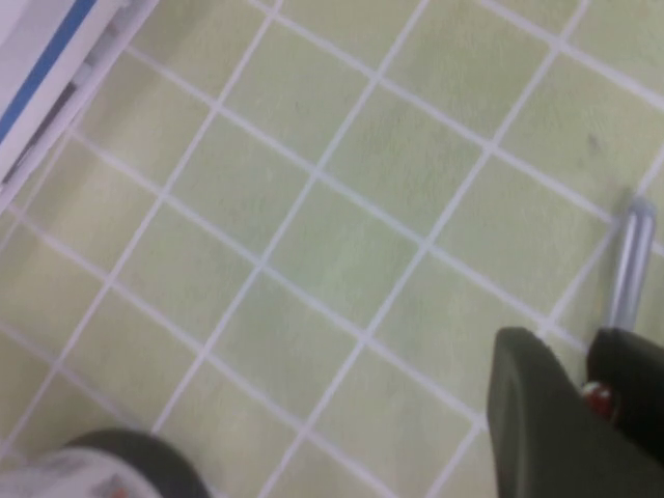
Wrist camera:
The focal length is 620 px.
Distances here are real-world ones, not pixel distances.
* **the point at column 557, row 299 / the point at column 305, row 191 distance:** 3.8 inches
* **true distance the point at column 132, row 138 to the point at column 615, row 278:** 7.3 inches
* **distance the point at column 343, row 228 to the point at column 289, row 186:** 1.0 inches
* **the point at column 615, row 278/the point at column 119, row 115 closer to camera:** the point at column 615, row 278
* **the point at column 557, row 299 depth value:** 8.4 inches
